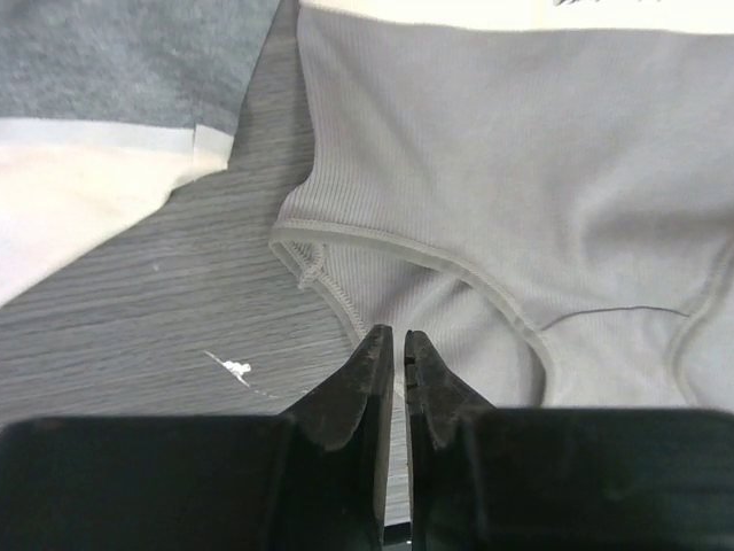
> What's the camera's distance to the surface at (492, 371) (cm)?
22.3
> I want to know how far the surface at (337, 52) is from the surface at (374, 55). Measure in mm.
13
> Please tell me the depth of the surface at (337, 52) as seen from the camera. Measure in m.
0.182
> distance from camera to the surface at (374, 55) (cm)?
18.3
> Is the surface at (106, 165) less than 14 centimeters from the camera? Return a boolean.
False
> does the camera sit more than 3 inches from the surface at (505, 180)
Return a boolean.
True
